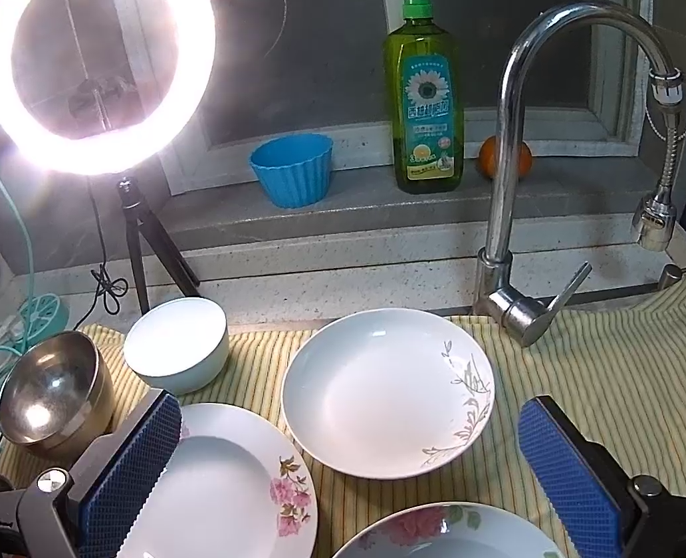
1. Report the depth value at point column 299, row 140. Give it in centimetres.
~55.4 cm
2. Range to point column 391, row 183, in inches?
~21.5 in
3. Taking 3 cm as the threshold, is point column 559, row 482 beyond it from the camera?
yes
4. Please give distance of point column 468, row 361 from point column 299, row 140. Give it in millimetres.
~380 mm
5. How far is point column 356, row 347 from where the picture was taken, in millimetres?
~391 mm
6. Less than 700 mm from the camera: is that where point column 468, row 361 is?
yes
